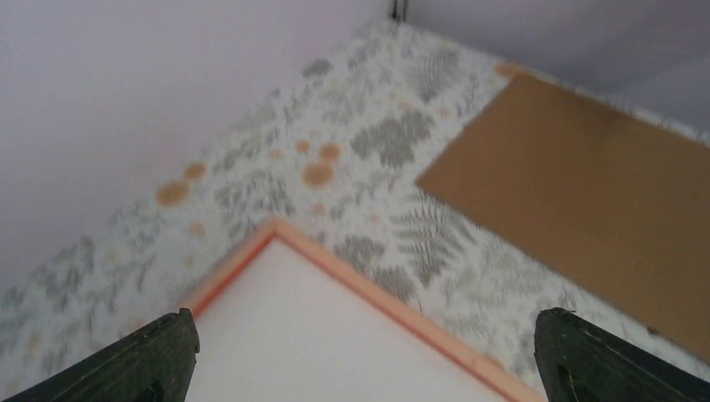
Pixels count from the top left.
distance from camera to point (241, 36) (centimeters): 46.1
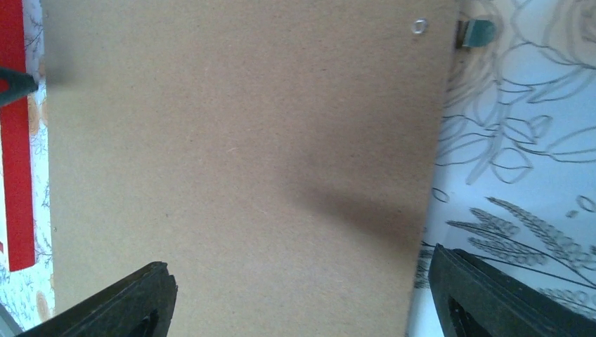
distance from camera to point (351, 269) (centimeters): 11.0
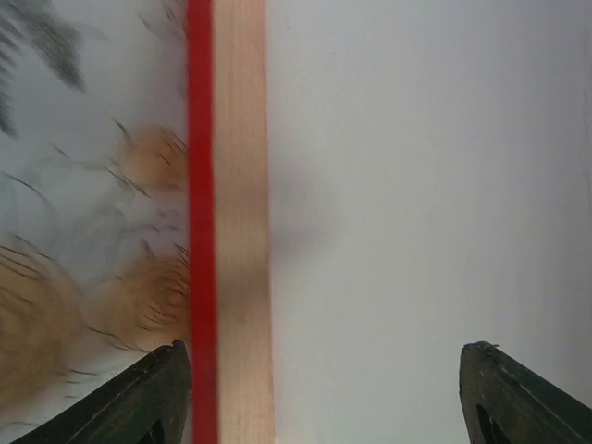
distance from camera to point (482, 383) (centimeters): 8.0
